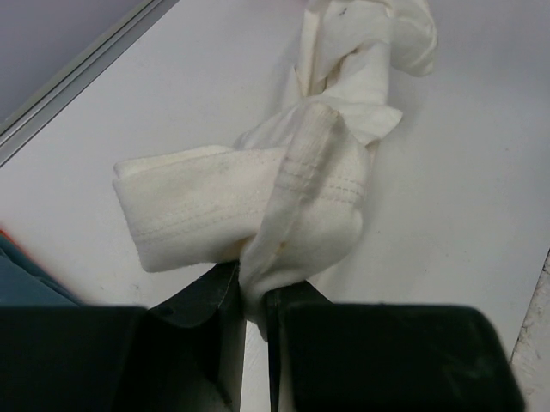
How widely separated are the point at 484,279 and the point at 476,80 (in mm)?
316

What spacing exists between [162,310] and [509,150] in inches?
21.62

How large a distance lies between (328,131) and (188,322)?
2.18 inches

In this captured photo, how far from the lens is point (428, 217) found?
1.443 ft

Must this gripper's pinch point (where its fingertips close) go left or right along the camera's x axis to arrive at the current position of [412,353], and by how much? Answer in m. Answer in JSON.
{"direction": "right", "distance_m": 0.018}

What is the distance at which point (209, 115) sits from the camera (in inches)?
20.04

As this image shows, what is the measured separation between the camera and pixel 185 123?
0.505m

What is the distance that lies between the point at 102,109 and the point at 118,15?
199 millimetres

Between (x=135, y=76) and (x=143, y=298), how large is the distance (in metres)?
0.356

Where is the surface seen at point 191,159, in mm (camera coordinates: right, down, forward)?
(-22, -14, 93)

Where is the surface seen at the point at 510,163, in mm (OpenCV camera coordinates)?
(335, -67, 466)

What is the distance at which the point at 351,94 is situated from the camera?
0.943 ft

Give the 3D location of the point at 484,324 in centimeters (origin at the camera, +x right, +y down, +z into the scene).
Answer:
(2.1, 1.1, 3.2)

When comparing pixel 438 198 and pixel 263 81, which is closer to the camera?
pixel 438 198

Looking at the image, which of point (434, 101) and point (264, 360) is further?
point (434, 101)

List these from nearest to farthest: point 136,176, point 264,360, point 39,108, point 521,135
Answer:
1. point 136,176
2. point 264,360
3. point 521,135
4. point 39,108

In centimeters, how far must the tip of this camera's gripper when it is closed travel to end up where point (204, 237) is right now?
6.1

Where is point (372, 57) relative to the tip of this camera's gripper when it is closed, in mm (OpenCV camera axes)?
(92, -149, 137)

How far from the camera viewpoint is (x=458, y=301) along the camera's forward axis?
1.310 feet

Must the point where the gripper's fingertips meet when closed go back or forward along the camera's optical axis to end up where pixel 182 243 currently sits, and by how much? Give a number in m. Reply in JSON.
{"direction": "back", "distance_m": 0.058}

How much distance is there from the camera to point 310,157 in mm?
85

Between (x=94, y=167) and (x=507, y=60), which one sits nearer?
(x=94, y=167)

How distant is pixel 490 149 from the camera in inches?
18.68

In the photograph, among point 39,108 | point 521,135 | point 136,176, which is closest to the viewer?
point 136,176

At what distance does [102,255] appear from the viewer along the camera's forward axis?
16.99 inches

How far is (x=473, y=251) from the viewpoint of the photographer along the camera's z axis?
0.422 m

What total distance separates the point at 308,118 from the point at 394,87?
1.648 feet
